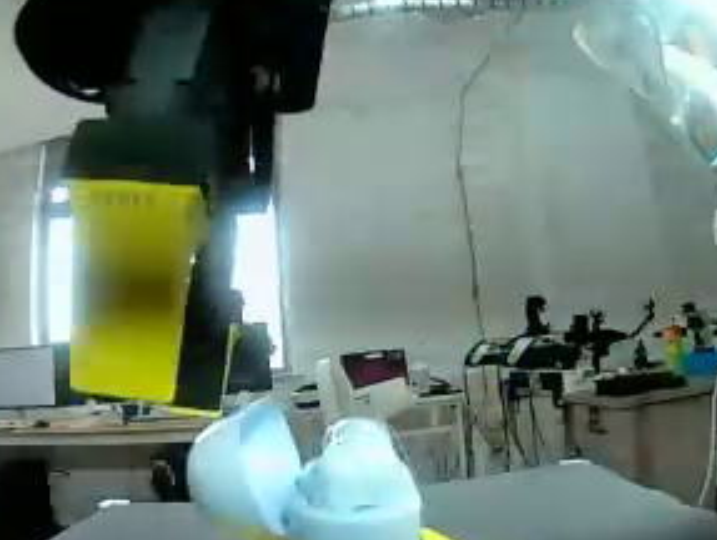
Tell me whether the case at (341, 521) is closer to the camera than pixel (615, 216). Write 1 for yes and 0 for no.
1

From where the camera sits, does pixel (585, 321) lie nearer than pixel (51, 391)? Write 1 for yes and 0 for no.
1

From the camera, how far is pixel (373, 201)? A rough figure will do.
About 2.9 m

Compute the depth of pixel (368, 298) in camera coordinates. A rough figure will do.
About 2.8 m

Does pixel (460, 268) fall at a range of less than 5 m from the camera? Write 1 for yes and 0 for no.
1

